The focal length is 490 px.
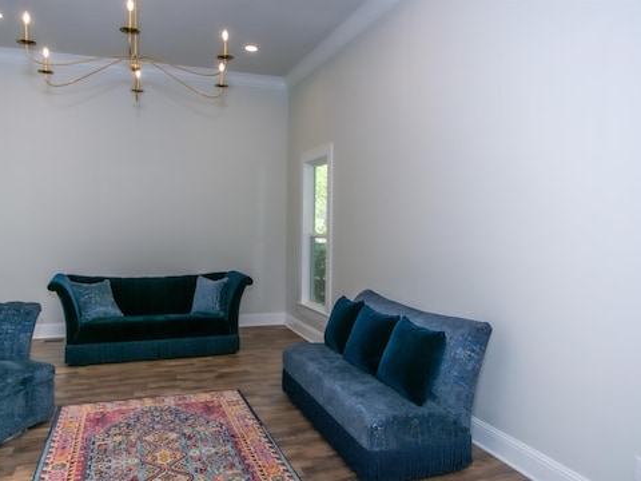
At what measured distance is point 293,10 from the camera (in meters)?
4.30

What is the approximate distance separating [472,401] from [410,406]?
0.38m

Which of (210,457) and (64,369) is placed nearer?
(210,457)

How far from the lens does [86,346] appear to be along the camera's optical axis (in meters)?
4.57

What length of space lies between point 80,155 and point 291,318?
3243 mm

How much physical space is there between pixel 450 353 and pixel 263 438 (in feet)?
4.20

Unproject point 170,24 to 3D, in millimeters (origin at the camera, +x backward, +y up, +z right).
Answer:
(-4593, 2051, -1430)

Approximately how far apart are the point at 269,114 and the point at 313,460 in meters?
4.69

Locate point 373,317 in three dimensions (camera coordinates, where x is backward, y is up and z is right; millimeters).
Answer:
(-3378, -524, 356)

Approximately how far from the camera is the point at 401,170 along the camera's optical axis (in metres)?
3.90

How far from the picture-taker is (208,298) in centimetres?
540

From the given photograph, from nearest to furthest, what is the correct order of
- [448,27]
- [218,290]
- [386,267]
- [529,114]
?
1. [529,114]
2. [448,27]
3. [386,267]
4. [218,290]

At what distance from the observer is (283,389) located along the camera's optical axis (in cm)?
393

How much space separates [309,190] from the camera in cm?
599

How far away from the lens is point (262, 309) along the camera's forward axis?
650 centimetres

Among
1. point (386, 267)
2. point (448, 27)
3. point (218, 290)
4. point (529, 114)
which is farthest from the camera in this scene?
point (218, 290)

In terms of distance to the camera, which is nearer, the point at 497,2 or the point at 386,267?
the point at 497,2

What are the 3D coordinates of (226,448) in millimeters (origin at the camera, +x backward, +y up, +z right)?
(-2946, -1258, -572)

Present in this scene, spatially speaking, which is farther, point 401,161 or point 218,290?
point 218,290

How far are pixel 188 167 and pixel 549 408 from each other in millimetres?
4852

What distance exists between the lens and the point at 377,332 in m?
3.26

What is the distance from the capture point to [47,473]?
8.43 ft

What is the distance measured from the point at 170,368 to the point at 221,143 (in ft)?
9.75
